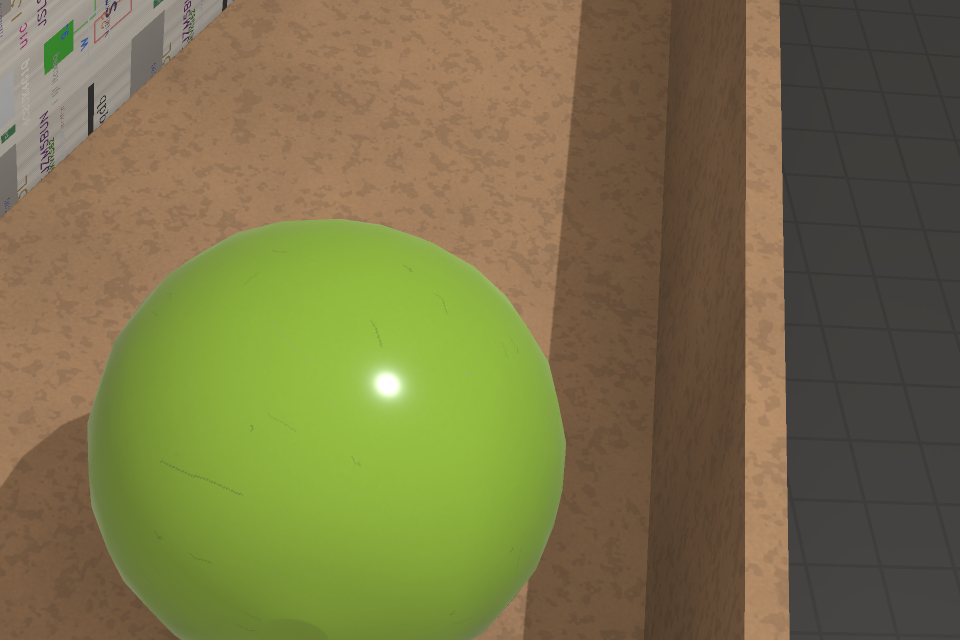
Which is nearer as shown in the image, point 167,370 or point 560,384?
point 167,370

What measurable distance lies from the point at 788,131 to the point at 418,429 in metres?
0.203

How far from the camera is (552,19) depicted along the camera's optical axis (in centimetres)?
46.6

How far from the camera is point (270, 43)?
44.4 cm

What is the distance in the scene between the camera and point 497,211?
420mm

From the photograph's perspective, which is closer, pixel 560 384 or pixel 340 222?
pixel 340 222

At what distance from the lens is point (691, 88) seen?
0.418 metres

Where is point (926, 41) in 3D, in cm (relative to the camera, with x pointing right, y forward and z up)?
(11.6, 48.9, 7.2)

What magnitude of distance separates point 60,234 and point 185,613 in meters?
0.123

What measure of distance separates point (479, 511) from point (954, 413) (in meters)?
0.156

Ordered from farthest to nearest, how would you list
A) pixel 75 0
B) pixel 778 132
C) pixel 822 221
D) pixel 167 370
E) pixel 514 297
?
pixel 822 221 → pixel 514 297 → pixel 75 0 → pixel 778 132 → pixel 167 370

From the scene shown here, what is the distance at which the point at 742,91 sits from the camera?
35.3 centimetres

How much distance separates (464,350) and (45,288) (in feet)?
0.416

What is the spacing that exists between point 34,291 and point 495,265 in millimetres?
98

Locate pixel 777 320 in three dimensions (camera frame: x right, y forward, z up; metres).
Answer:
(0.050, 0.313, 0.000)

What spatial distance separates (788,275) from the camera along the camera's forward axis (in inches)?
16.78

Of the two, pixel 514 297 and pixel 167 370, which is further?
pixel 514 297

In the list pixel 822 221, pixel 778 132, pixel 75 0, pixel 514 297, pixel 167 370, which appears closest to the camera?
pixel 167 370

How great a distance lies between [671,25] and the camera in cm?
47.0

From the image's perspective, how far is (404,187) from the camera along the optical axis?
0.421 m

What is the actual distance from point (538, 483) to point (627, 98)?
17.2 cm

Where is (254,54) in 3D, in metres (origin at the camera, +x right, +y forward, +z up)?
(-0.053, 0.441, 0.062)

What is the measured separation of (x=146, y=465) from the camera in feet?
0.950
